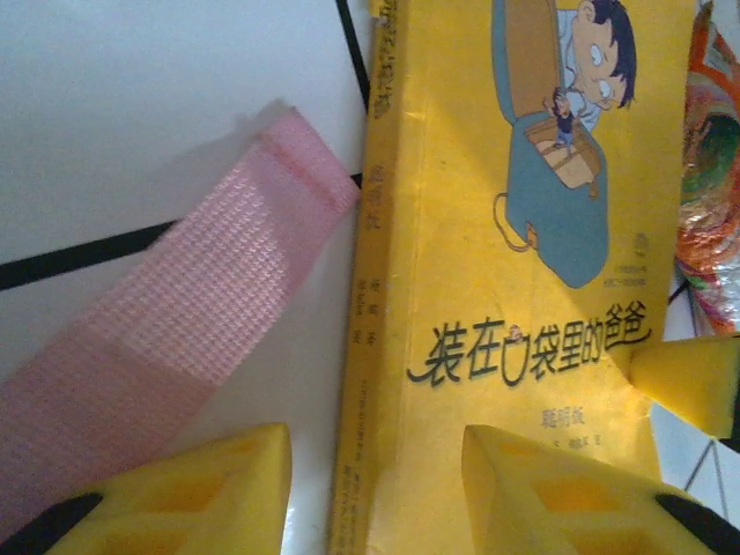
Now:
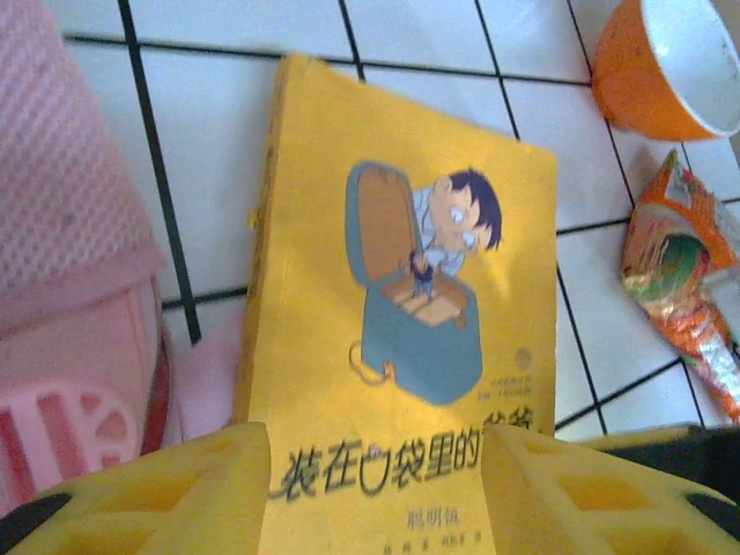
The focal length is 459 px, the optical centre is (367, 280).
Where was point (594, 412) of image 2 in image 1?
hidden
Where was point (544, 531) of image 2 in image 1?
on the gripper
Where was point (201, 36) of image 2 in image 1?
out of view
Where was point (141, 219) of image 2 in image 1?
out of view
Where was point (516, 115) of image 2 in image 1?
out of view
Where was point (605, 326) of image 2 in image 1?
hidden
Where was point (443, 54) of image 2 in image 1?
out of view
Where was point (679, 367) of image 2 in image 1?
[679, 286]
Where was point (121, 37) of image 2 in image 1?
out of view
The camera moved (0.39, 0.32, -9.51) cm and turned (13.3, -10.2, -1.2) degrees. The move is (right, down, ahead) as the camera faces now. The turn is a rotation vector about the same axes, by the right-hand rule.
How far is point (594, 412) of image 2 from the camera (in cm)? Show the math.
In image 1: hidden, so can't triangulate
Depth: about 25.3 cm
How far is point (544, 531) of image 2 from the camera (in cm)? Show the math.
In image 1: it moves with the camera, so can't triangulate
Depth: about 6.5 cm
